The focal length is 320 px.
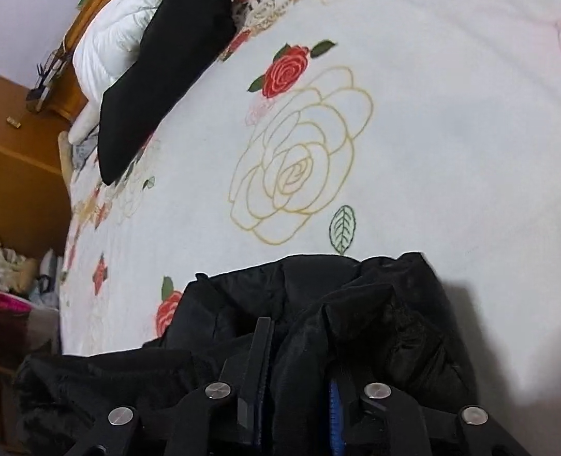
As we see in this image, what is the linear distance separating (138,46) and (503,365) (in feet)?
3.369

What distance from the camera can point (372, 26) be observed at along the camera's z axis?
30.2cm

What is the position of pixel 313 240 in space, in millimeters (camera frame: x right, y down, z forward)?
(27, 10, 261)

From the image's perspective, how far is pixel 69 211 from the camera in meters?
1.342

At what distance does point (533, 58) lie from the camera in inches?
6.48

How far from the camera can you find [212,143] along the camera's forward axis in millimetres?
448

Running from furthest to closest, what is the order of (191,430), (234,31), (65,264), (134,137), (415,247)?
(65,264), (134,137), (234,31), (415,247), (191,430)

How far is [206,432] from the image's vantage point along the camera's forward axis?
0.191 feet

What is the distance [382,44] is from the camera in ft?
0.928

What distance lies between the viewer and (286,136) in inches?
13.13

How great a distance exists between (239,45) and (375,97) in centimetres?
39.1

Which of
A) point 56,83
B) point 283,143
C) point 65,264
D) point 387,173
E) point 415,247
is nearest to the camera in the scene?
point 415,247

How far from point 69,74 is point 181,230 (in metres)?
1.446

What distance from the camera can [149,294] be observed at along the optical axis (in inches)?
16.88

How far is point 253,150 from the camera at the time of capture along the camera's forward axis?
36.8cm

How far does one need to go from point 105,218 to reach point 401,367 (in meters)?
0.809

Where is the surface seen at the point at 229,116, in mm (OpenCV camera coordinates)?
(-75, -164, 444)

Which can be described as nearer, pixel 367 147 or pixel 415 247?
pixel 415 247

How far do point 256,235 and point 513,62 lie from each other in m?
0.284

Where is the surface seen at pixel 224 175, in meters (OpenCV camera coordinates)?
(-0.071, -0.067, 0.393)

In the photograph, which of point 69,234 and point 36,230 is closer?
point 69,234

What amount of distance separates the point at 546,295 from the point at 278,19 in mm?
551

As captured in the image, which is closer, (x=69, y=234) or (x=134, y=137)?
(x=134, y=137)
